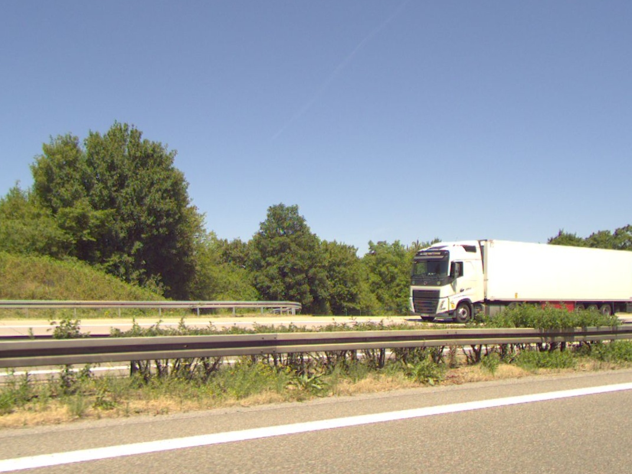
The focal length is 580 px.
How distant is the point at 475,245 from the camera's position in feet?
97.4

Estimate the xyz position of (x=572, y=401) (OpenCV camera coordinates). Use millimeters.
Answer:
(3307, 2067, 7872)

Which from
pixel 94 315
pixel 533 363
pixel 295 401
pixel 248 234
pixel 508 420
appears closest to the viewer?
pixel 508 420

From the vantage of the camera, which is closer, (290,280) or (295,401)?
(295,401)

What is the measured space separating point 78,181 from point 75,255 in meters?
4.63

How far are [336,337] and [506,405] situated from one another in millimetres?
2934

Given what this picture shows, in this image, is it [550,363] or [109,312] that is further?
[109,312]

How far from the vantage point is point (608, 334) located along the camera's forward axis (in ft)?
48.9

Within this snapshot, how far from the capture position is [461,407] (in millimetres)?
7067

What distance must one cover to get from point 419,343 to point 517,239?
22281mm

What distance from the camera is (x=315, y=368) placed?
9.58m

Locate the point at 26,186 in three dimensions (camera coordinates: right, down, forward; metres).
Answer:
(-24.62, -4.14, 47.33)

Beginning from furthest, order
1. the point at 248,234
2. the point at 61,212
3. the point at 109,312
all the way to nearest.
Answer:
the point at 248,234
the point at 61,212
the point at 109,312

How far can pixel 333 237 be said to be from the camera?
7754 cm

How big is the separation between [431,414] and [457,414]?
295mm

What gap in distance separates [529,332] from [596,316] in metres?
2.42

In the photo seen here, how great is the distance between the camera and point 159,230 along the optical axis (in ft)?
122

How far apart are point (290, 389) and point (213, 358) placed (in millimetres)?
1724

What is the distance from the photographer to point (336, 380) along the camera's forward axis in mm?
8538

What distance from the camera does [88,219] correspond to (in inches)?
1371

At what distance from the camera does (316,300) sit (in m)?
72.0

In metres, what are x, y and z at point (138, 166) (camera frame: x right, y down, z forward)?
(-12.11, -4.62, 38.90)
